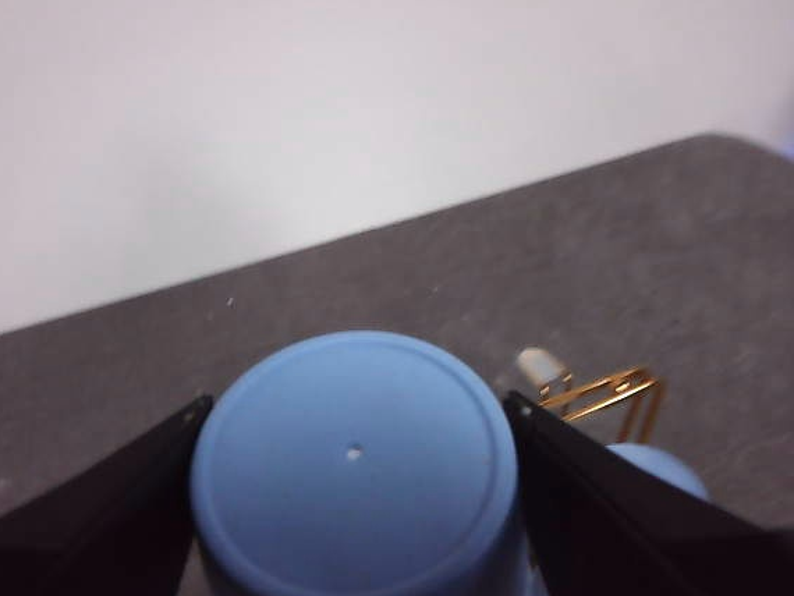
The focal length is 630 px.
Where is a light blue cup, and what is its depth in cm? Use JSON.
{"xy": [353, 474], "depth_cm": 10.1}
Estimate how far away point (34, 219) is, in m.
0.597
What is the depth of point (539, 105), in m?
0.746
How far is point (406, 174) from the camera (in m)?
0.729
